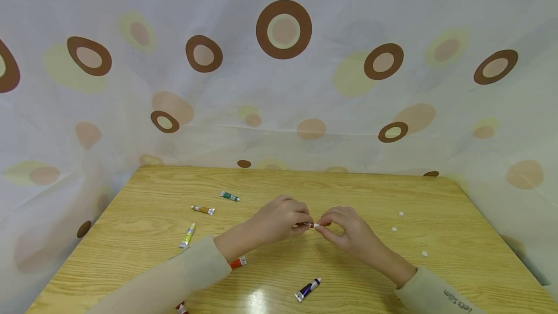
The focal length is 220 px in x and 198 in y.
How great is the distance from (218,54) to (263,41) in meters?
0.092

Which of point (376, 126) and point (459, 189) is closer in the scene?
point (376, 126)

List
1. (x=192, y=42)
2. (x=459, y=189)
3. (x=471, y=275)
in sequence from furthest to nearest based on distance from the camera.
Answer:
(x=459, y=189) > (x=471, y=275) > (x=192, y=42)

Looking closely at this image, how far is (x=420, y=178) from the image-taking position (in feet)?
2.193

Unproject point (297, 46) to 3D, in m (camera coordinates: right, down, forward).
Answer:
(0.046, -0.235, 0.411)

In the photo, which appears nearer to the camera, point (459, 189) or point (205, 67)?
point (205, 67)

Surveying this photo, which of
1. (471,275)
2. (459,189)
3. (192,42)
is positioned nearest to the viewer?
(192,42)

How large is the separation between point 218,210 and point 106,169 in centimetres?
32.4

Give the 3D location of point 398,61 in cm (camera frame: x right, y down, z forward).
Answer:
(24.7, -21.1, 42.7)

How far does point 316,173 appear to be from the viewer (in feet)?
2.223

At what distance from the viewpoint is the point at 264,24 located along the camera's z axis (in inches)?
15.23

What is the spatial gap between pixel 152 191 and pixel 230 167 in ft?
0.766

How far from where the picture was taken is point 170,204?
1.902ft

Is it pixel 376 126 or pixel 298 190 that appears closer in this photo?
pixel 376 126

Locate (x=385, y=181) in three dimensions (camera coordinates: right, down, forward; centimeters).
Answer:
(33.9, 7.9, 65.4)

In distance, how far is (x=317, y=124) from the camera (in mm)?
541

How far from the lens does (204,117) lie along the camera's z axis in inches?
21.29

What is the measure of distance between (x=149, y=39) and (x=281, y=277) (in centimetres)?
58.2

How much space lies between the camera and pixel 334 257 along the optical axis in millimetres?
481

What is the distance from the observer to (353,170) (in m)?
0.668

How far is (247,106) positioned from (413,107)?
0.390 meters

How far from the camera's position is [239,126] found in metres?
0.562

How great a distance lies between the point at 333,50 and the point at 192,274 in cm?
48.5
